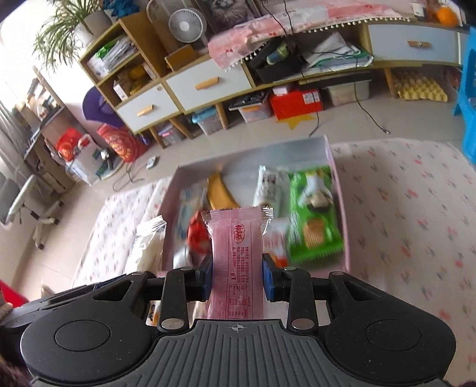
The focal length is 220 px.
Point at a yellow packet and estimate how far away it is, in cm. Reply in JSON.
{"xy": [219, 190], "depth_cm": 33.8}
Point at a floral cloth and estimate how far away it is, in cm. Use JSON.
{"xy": [416, 226], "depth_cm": 19.8}
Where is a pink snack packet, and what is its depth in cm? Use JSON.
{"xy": [236, 256], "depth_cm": 12.8}
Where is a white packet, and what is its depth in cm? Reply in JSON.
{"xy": [149, 241], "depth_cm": 28.6}
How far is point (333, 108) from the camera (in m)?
0.89
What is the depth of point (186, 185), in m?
0.37
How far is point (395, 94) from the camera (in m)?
0.74
